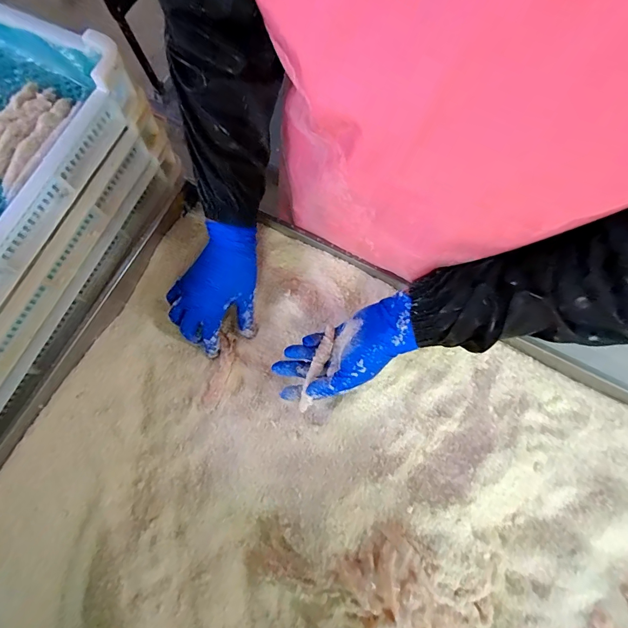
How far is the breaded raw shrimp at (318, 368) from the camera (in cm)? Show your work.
Edges: (333, 327), (300, 412)
Actual span: about 10.9 cm
Span in pixels = sqrt((333 - 300)^2 + (412 - 327)^2) = 91 px
Focal length: about 370 px
Depth = focal length * actual span / span in pixels = 370 * 10.9 / 91 = 44.3 cm
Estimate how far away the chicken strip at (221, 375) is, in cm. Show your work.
Edges: (234, 334), (210, 409)
Actual span: about 10.3 cm
Span in pixels = sqrt((234 - 210)^2 + (409 - 334)^2) = 79 px
Depth = focal length * actual span / span in pixels = 370 * 10.3 / 79 = 48.2 cm
